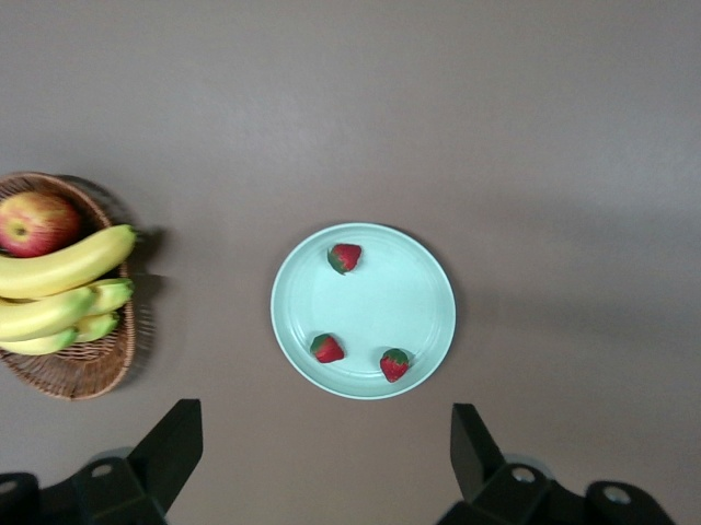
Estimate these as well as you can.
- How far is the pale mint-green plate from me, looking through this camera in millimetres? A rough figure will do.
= 472
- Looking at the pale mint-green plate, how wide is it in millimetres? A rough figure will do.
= 198
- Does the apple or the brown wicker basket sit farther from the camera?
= brown wicker basket
